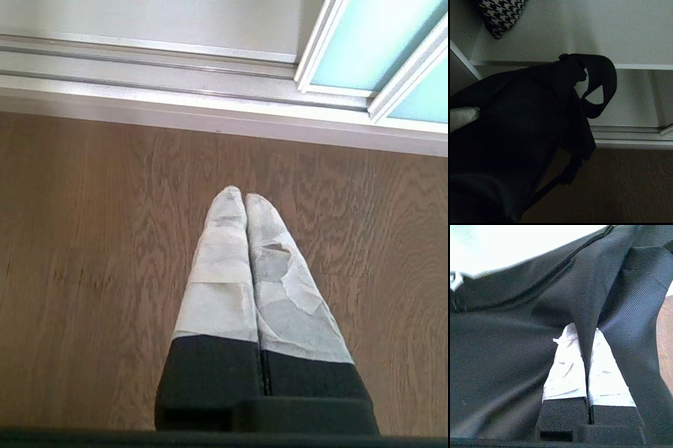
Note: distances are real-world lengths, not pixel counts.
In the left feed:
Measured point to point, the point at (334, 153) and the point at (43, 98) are 465 mm apart.
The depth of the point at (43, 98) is 603 mm.
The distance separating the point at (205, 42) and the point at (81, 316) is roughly 451 mm.
